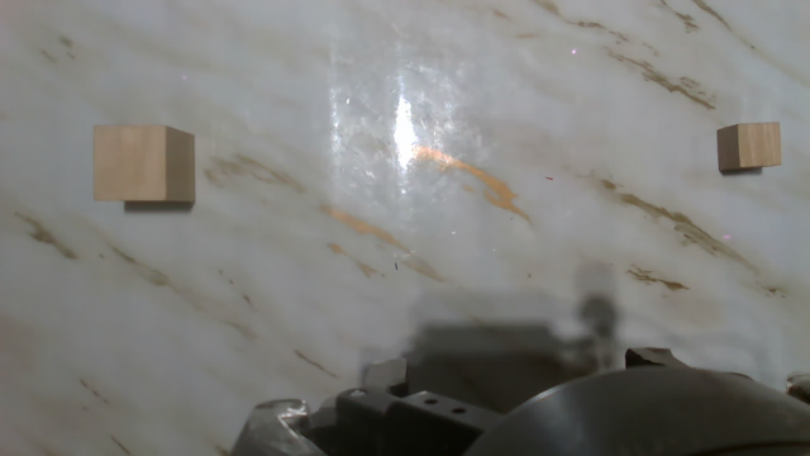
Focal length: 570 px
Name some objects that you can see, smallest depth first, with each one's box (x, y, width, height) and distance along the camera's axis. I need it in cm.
wooden cube: [94, 125, 101, 78]; 38.0 cm
wooden cube: [716, 122, 65, 49]; 39.8 cm

